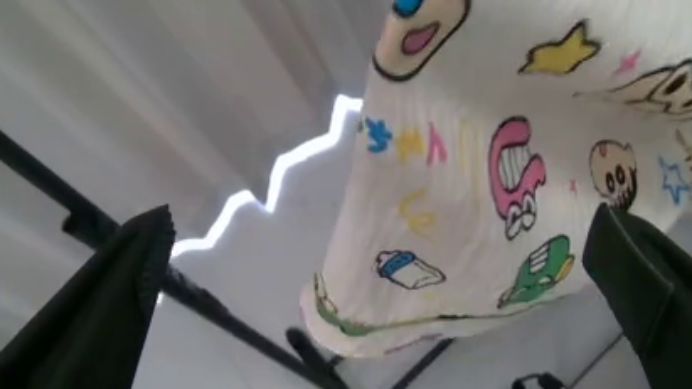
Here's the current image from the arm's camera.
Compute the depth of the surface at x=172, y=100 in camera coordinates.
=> From the viewpoint of this photo, the surface at x=172, y=100 is 49.0 inches away.
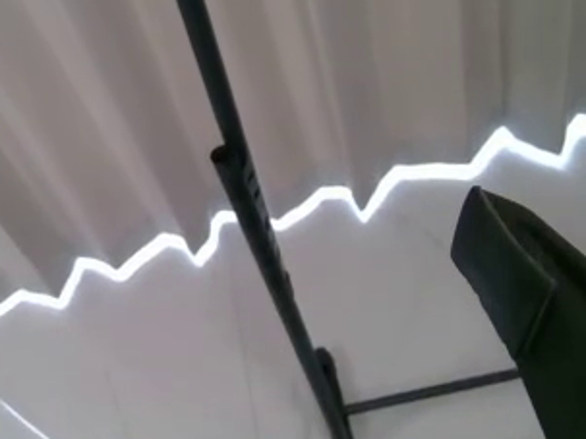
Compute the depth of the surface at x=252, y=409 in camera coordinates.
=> From the viewpoint of this photo, the surface at x=252, y=409 is 48.2 inches away.
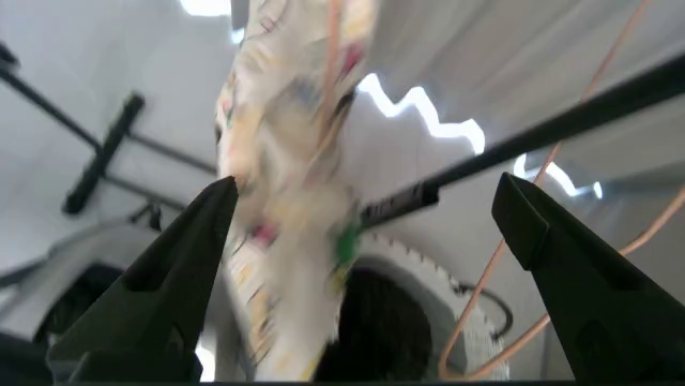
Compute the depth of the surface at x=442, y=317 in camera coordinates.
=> From the viewpoint of this photo, the surface at x=442, y=317 is 36.2 inches away.
